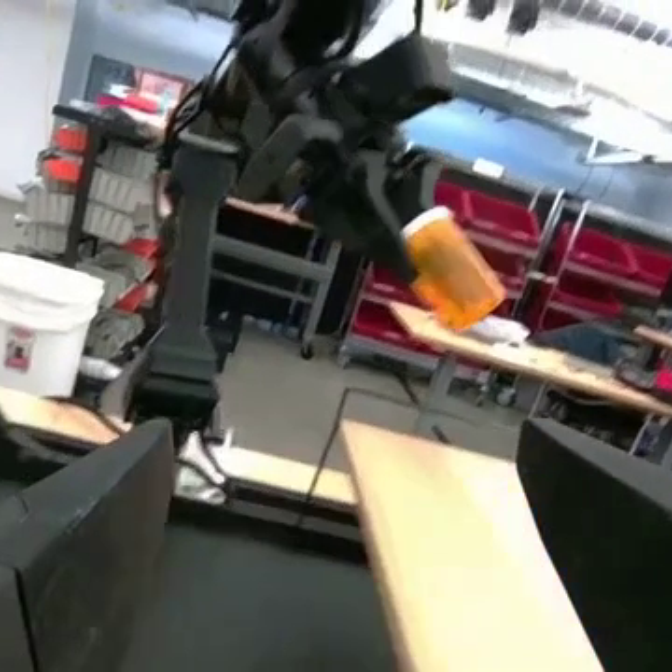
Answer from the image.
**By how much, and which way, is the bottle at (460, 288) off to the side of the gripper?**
right 9.2 cm

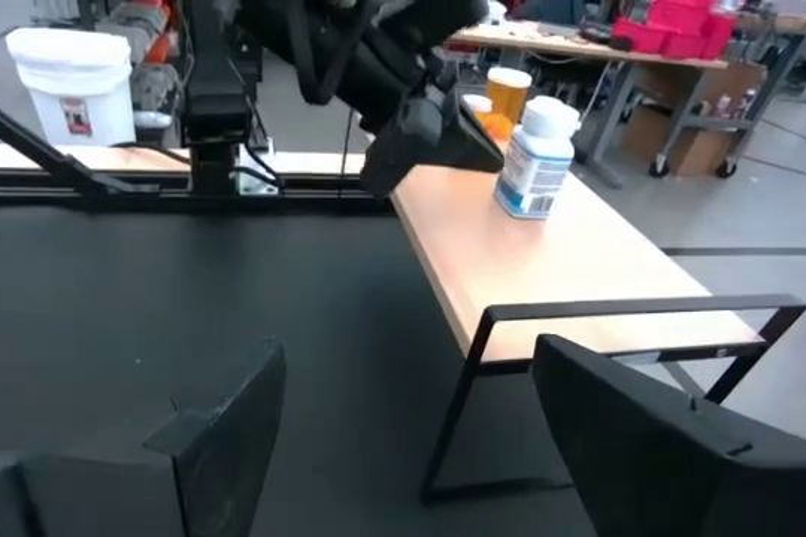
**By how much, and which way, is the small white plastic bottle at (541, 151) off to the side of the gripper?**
right 12.5 cm

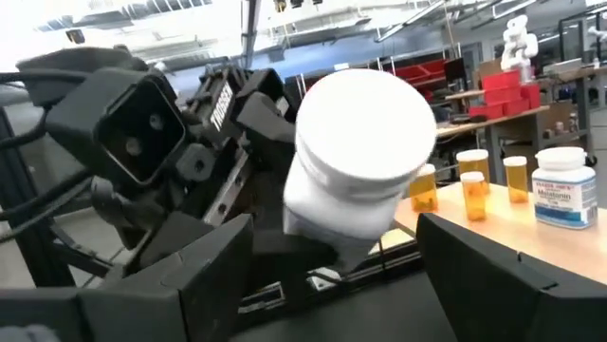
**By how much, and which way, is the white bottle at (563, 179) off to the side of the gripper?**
right 26.8 cm

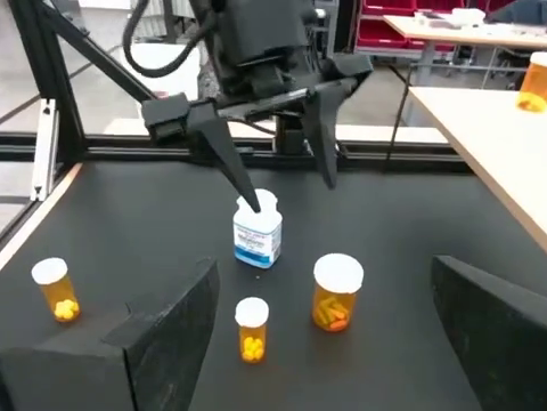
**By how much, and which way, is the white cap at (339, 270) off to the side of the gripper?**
right 3.6 cm

